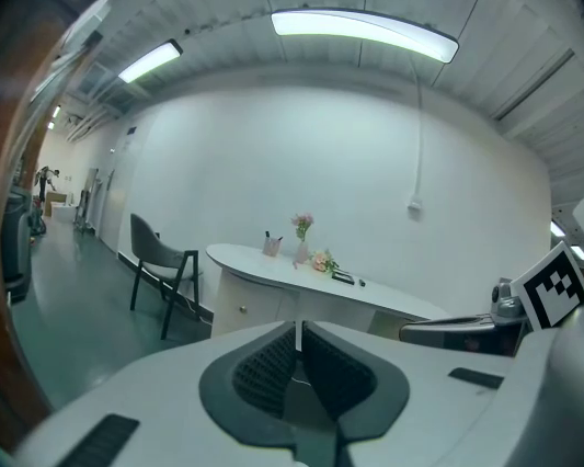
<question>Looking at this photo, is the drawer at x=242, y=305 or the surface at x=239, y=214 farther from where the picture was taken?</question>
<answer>the surface at x=239, y=214</answer>
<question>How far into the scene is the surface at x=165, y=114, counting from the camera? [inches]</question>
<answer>approx. 66.6 in</answer>
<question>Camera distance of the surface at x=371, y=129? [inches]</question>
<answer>approx. 42.9 in</answer>
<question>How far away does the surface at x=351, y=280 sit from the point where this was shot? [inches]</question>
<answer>approx. 31.6 in</answer>
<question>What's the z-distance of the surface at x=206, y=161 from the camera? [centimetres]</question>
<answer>approx. 141.3 cm</answer>
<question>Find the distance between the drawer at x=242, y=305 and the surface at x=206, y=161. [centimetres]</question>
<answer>approx. 138.8 cm</answer>
